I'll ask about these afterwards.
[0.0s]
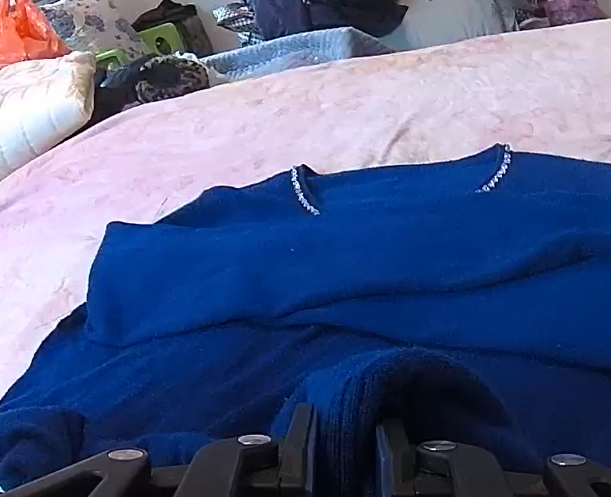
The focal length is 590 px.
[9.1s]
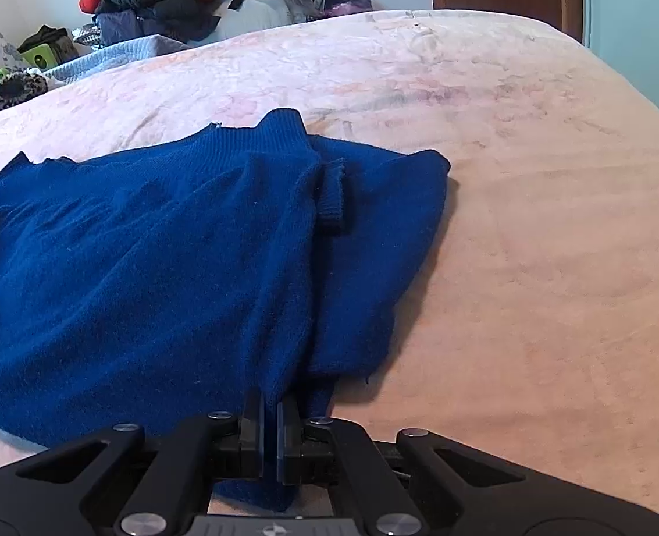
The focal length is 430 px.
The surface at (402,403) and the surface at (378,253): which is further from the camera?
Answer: The surface at (378,253).
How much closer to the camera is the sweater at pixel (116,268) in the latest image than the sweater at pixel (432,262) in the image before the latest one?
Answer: 16.0 cm.
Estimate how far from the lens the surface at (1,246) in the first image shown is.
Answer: About 66.6 cm.
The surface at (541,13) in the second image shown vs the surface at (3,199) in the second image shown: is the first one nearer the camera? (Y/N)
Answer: N.
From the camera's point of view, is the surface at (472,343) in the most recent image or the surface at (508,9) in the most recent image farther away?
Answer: The surface at (508,9) in the most recent image.
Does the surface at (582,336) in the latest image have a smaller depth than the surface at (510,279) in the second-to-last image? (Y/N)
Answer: Y.
